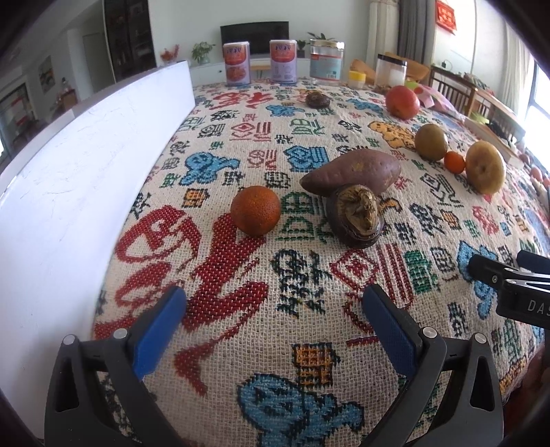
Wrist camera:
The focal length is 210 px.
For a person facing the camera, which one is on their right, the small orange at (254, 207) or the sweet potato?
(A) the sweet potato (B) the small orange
(B) the small orange
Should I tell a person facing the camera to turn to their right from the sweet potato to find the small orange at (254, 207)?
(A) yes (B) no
(A) yes
